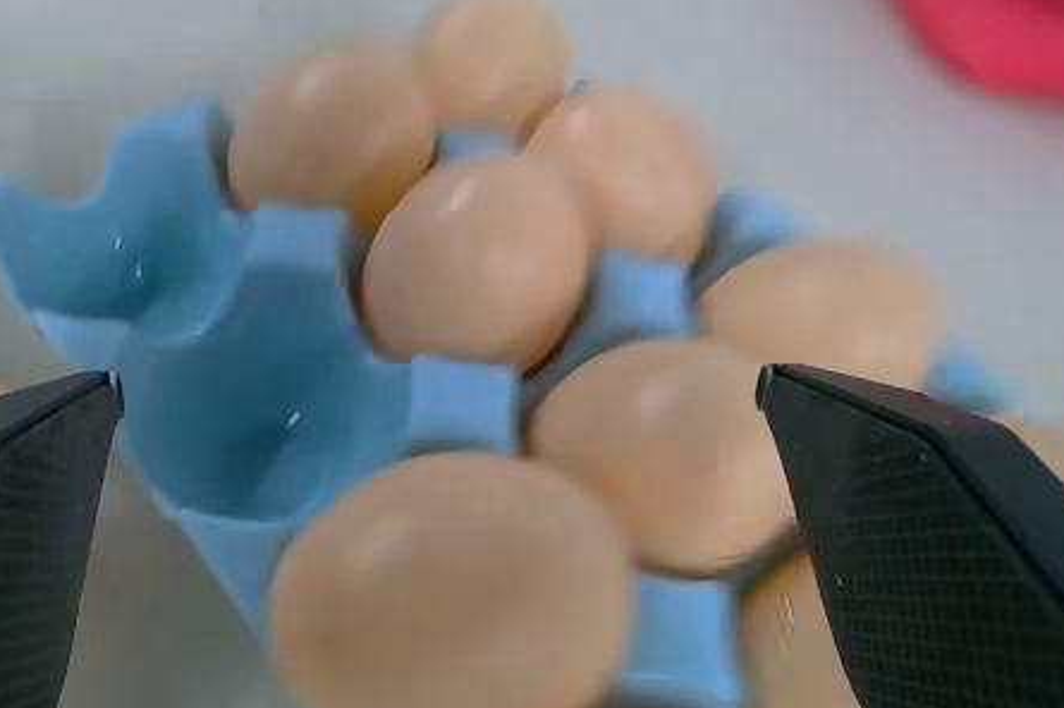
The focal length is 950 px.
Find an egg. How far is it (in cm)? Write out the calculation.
Position in the image: (450, 611)
Opposite edges: (268, 607), (632, 607)
Span in the image = 632 - 268 = 364 px
Physical span ≈ 5.2 cm
Depth = focal length * physical span / span in the image = 950 * 5.2 / 364 = 13.6 cm
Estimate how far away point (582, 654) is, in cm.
12.9
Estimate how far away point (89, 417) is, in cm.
9.4
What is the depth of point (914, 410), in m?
0.08
